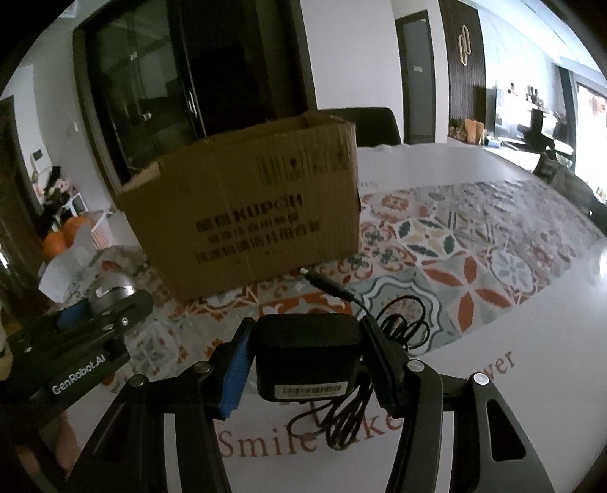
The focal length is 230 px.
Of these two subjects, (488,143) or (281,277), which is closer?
(281,277)

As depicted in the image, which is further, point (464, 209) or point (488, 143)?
point (488, 143)

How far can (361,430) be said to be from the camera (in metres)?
0.14

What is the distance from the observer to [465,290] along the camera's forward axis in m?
0.21

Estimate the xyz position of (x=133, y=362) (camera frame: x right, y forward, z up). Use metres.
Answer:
(-0.201, 0.197, -0.117)

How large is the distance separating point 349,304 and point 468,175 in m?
0.47

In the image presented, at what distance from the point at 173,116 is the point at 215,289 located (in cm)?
153.1

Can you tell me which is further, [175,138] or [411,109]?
[411,109]

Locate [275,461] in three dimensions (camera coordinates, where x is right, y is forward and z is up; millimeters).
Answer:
(-24, 126, -150)

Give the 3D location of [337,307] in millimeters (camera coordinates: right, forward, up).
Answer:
(30, 229, -46)

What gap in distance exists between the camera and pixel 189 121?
3.880 feet

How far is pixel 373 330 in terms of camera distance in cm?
9.6

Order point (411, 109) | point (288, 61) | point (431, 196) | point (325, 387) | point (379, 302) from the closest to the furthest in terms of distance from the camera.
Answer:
point (325, 387) < point (379, 302) < point (431, 196) < point (288, 61) < point (411, 109)

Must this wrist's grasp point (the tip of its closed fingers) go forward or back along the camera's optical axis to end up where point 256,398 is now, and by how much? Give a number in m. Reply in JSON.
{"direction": "forward", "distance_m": 0.039}

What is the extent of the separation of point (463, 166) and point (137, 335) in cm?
75.2

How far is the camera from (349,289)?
242 mm

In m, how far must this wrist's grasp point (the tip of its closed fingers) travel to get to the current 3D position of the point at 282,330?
0.03

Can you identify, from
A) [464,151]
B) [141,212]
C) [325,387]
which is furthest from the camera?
[464,151]

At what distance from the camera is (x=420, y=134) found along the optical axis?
2.73m

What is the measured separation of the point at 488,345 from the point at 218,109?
1.68m

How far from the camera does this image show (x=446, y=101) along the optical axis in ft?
6.09

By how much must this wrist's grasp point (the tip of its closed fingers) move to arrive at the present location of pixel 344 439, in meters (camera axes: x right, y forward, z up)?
(0.026, 0.005, -0.095)

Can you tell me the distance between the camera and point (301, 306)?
236 millimetres

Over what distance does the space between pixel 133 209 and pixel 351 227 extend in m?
0.22

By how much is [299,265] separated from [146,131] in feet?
5.46

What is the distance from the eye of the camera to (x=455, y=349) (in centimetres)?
17.0

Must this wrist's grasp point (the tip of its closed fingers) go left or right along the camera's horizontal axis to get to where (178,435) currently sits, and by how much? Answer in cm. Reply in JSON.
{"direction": "left", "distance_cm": 3.5}
